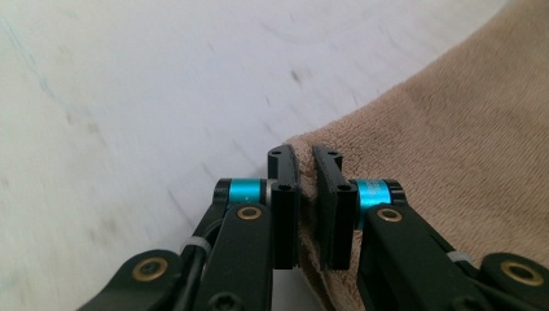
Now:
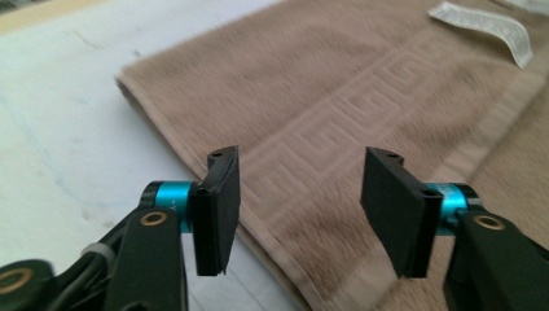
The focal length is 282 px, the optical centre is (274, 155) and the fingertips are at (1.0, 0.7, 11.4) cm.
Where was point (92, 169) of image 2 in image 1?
[79, 77]
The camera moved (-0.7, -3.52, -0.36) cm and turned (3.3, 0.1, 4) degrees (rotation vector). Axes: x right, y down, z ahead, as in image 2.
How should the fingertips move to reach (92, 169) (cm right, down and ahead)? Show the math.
In image 1: (79, 77)
Lens distortion: small
With the camera's turn undone = (79, 77) rotated by (-3.3, -0.1, -4) degrees = (76, 108)
Disparity in y = 108 − 169 = -61 px
Pixels from centre = 108 − 155 = -47 px
Depth = (focal length × move down − pixels from centre × move ahead) ÷ disparity = (282 × (-3.52) − (-47) × (-0.36)) ÷ (-61) = (-992.64 − 16.92) ÷ (-61) = -1009.56 ÷ (-61) = 16.6 cm
Right of the camera = (x − centre x) × depth ÷ focal length = (92 − 274) × 16.6 ÷ 282 = -10.7 cm
Down from the camera = (y − centre y) × depth ÷ focal length = (169 − 155) × 16.6 ÷ 282 = 0.8 cm
From the fingertips = (right, down, depth) − fingertips = (-10.7, 0.8, 16.6) − (1.0, 0.7, 11.4) = (-11.7, 0.1, 5.2) cm
Between the fingers? no
